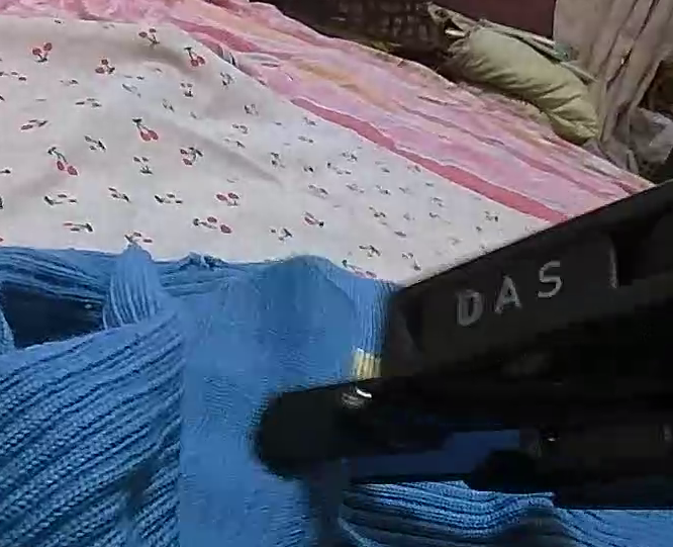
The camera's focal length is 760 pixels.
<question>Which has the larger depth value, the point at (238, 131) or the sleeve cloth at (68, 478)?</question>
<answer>The point at (238, 131).</answer>
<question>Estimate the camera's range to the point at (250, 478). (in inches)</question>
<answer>6.4 inches.</answer>
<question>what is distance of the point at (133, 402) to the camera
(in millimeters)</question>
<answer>141 millimeters.</answer>
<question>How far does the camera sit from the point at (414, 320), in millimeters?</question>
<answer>129 millimeters.</answer>
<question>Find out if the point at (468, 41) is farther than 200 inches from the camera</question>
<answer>No.</answer>
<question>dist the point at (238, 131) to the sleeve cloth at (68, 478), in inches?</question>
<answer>17.1 inches.</answer>
